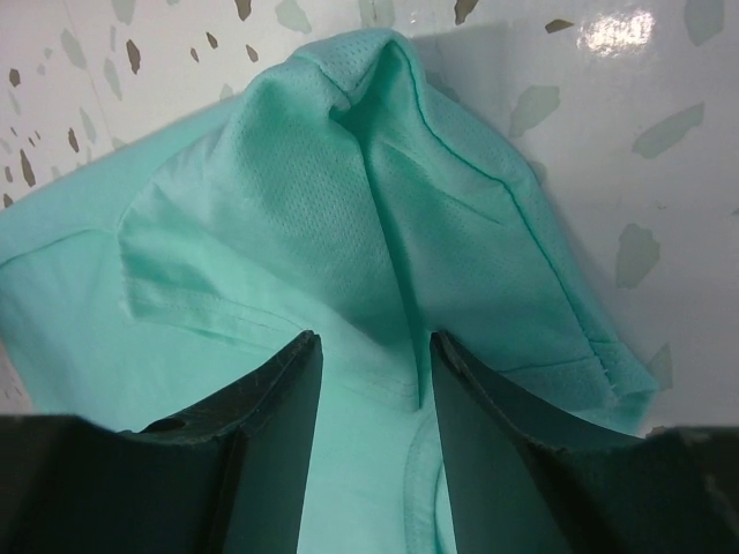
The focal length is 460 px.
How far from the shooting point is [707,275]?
0.350ft

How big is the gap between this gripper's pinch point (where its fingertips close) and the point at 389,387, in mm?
28

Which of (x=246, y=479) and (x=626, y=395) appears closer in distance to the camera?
(x=246, y=479)

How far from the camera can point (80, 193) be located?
252mm

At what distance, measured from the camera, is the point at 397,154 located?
124 mm

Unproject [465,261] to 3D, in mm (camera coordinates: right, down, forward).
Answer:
(25, -7, 133)

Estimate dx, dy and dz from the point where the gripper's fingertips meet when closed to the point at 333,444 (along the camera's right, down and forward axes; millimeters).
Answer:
(-21, 60, 70)

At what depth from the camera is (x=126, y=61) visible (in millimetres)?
189

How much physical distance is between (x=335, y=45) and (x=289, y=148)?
0.093 ft

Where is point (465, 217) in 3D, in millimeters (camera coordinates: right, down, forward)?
(25, -19, 128)

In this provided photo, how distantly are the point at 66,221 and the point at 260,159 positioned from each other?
0.226 metres

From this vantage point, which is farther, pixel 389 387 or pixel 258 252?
pixel 389 387

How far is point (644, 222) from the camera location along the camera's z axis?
0.109 meters

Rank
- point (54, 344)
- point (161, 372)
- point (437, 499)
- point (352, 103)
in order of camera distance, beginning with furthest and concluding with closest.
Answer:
point (54, 344)
point (161, 372)
point (437, 499)
point (352, 103)

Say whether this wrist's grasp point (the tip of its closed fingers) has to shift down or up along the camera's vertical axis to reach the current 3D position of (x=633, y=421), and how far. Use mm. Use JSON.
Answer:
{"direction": "down", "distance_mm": 22}

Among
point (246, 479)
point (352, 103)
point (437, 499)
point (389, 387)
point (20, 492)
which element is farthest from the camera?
point (437, 499)

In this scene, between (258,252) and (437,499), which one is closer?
(258,252)

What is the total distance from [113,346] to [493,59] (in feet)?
1.040

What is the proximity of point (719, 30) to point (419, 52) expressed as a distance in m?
0.067

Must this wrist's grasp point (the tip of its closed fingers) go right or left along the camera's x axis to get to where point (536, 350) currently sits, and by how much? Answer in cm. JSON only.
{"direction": "right", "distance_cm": 4.7}

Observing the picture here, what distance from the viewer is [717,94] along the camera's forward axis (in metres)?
0.093

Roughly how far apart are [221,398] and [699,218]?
0.366 feet

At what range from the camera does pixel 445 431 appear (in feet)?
0.386

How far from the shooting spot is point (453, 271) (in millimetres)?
136

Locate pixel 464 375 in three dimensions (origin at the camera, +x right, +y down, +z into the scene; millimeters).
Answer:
(19, 20, 102)

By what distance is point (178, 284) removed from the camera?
217mm

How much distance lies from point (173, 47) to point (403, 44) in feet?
0.381
